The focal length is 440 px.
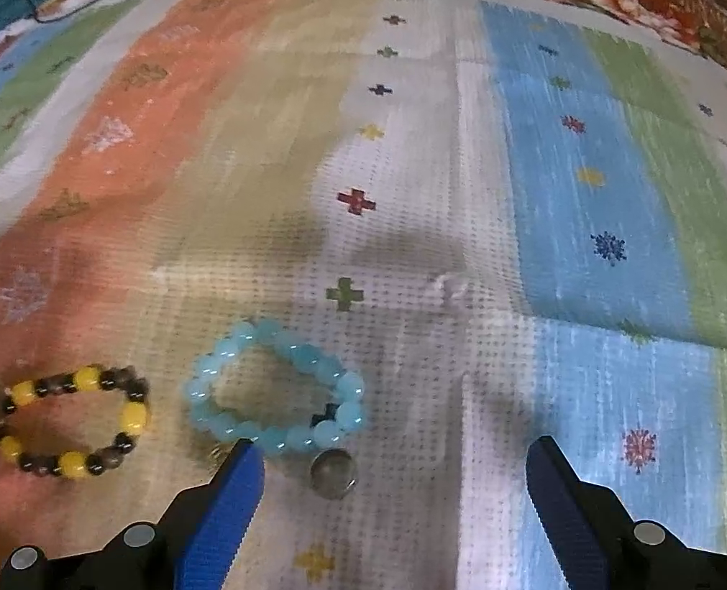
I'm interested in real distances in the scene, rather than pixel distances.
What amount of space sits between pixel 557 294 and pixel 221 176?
19.1 centimetres

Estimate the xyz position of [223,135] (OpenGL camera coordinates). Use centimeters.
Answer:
(-8.8, 10.1, -25.6)

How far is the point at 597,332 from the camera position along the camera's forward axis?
182 millimetres

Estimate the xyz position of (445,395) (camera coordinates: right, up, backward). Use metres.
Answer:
(0.033, -0.041, -0.174)

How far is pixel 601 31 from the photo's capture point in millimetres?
385

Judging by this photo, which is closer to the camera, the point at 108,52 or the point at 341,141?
the point at 341,141

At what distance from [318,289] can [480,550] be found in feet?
0.422

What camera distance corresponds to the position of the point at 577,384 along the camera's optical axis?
0.174 m

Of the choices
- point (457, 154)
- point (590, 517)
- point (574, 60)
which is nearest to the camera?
point (590, 517)

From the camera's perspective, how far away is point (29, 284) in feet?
0.662

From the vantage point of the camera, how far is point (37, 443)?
0.160 m

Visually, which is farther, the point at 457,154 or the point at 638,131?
the point at 638,131

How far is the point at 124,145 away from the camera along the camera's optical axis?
0.839 feet

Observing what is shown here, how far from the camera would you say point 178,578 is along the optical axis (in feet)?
0.210

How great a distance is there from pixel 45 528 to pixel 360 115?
0.285 m

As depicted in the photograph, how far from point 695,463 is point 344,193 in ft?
0.742

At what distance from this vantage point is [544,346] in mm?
179

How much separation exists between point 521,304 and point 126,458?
0.190 meters

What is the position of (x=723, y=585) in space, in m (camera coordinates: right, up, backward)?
(0.069, -0.055, -0.050)

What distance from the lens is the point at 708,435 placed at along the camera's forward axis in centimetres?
16.5

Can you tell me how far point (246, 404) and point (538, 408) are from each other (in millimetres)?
121

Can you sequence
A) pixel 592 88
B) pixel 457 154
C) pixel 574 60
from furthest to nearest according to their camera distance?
pixel 574 60, pixel 592 88, pixel 457 154

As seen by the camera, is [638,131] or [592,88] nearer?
[638,131]
